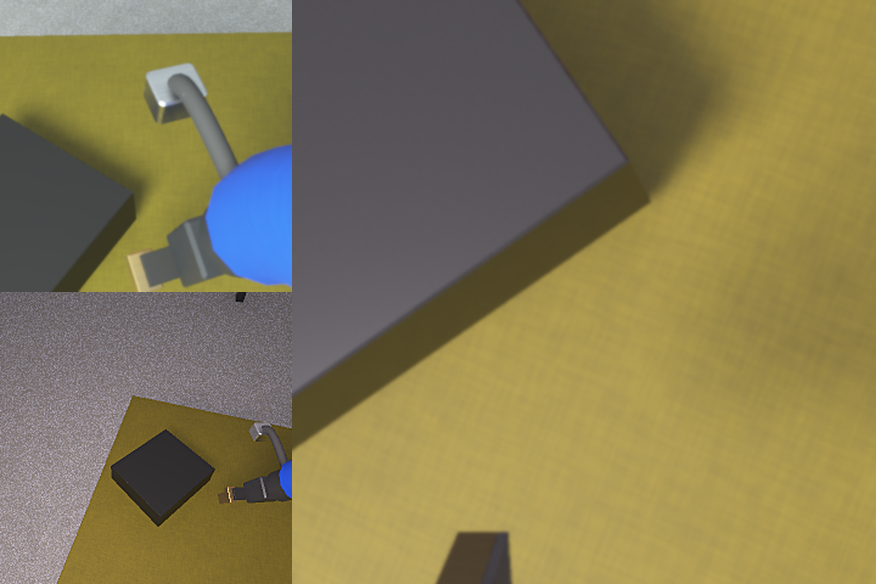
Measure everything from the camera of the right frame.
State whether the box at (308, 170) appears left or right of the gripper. Left.
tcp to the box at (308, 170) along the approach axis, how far 2.5 in.
